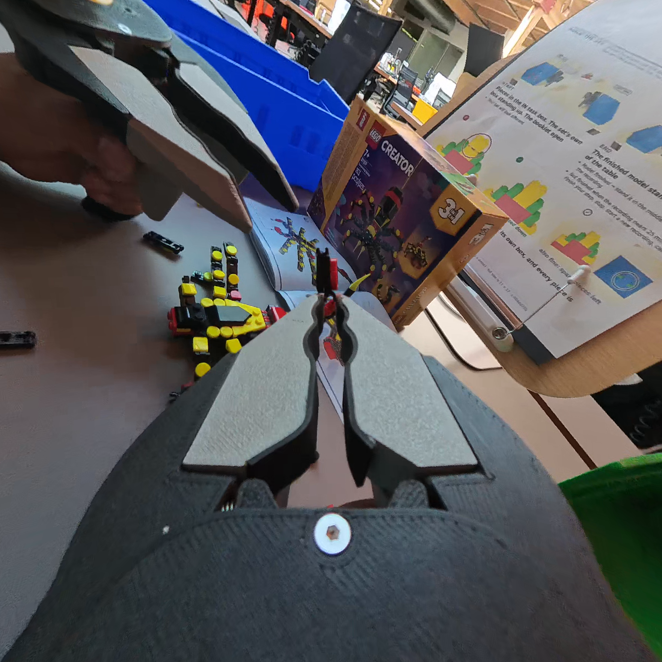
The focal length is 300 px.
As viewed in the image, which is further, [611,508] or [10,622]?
[611,508]

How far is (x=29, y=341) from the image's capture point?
0.151 metres

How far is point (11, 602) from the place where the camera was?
0.106 meters

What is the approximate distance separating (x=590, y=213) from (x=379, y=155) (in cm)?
19.9

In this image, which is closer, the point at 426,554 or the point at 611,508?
the point at 426,554

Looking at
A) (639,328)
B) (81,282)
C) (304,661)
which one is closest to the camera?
(304,661)

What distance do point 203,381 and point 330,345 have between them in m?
0.174

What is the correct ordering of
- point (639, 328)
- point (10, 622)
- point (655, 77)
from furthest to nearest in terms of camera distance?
point (655, 77) > point (639, 328) > point (10, 622)

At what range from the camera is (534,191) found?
29.8 centimetres

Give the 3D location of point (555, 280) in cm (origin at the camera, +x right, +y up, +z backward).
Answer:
(20.5, 4.6, -27.5)

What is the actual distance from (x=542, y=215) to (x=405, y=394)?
12.06 inches

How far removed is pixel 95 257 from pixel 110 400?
10.8 cm

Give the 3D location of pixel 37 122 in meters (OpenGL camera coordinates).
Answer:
(-0.166, 0.118, -0.168)

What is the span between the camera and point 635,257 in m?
0.252

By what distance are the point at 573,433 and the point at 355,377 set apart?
1.379ft

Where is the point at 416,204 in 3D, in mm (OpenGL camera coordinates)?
(75, 110, -261)

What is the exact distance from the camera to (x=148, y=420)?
0.524 feet

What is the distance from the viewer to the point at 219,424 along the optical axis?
0.240 feet

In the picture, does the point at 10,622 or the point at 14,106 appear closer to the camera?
the point at 10,622

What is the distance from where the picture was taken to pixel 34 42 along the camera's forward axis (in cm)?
11.8

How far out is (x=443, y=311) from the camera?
0.403m

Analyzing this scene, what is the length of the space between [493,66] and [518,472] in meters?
0.463

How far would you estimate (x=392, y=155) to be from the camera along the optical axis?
27.6 centimetres
